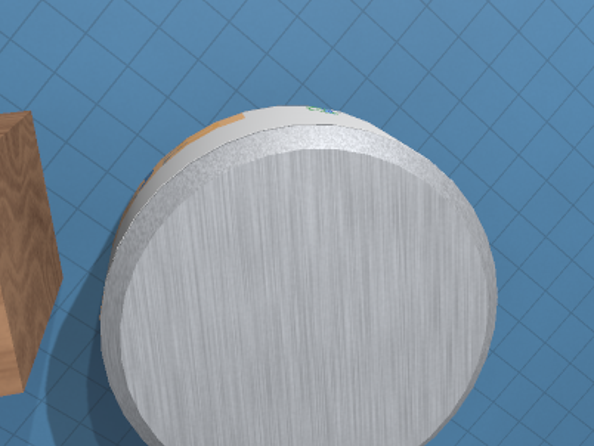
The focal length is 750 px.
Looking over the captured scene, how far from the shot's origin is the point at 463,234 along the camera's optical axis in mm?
156

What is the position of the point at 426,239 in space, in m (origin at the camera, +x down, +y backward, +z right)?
(0.004, -0.155, 0.027)

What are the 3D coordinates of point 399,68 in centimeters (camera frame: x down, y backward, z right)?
(-3.7, -17.9, 2.5)

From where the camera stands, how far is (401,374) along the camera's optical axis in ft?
0.54

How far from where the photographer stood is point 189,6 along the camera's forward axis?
0.549 ft

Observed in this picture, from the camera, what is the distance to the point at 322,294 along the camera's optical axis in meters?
0.15

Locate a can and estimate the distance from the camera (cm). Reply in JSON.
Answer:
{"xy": [294, 303], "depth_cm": 15.4}

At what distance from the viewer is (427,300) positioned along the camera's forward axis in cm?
15.9

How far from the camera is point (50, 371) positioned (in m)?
0.19

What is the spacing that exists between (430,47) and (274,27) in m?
0.04

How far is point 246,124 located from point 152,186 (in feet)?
0.07

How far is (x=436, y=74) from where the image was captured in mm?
181

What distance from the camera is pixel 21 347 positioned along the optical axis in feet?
0.43
